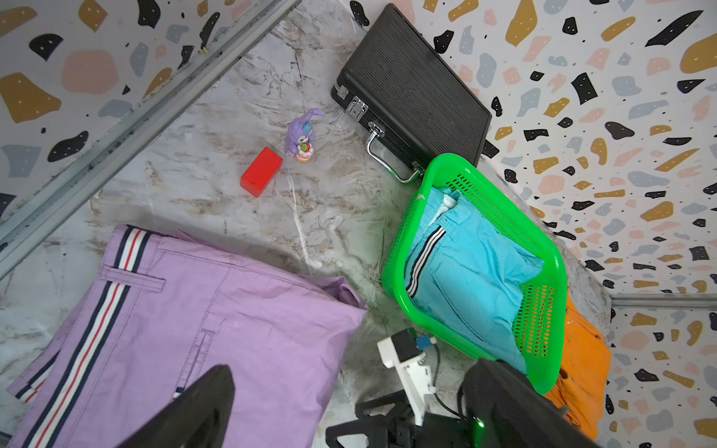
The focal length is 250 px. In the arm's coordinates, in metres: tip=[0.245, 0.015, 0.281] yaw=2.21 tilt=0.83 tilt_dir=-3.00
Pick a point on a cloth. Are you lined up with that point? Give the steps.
Cloth: at (182, 307)
Spot straight below the gripper: (265, 317)
Error right in the picture ≈ -0.085 m
Error up in the picture ≈ 0.013 m
Picture right, in the arm's axes = (cos(yaw), sin(yaw)) = (cos(2.21), sin(2.21)) = (-0.597, 0.803)
Picture up, in the arm's axes = (-sin(yaw), cos(yaw)) = (-0.803, -0.597)
Move = error right × picture right + error up × picture up = -0.085 × (-0.597, 0.803) + 0.013 × (-0.803, -0.597) = (0.040, -0.076) m
Target = tip + move = (0.245, 0.015) + (0.040, -0.076) = (0.285, -0.061) m
Length of the move = √(0.040² + (-0.076)²) = 0.086 m
Lined up (within 0.02 m)? 0.086 ≥ 0.02, so no
